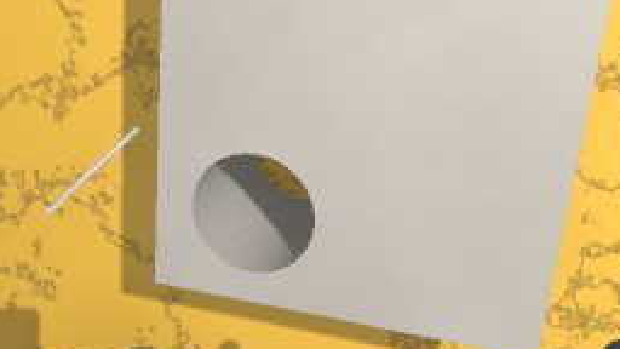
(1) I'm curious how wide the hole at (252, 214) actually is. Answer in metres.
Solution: 0.05
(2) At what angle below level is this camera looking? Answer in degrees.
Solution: 67
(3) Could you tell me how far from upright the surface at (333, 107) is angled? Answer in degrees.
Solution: 90
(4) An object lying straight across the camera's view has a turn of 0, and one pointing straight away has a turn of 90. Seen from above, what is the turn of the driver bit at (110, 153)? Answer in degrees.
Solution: 42
